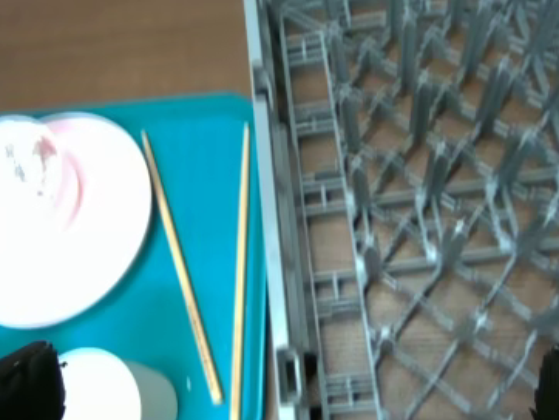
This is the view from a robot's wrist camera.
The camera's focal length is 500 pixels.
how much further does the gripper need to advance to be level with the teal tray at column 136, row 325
9.5 inches.
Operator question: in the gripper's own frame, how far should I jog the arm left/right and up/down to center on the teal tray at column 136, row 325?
5.1 inches to the left, 7.6 inches down.
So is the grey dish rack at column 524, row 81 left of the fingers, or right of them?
Right.
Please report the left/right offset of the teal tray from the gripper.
5.1 inches to the left.
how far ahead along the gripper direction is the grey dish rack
12.5 inches.
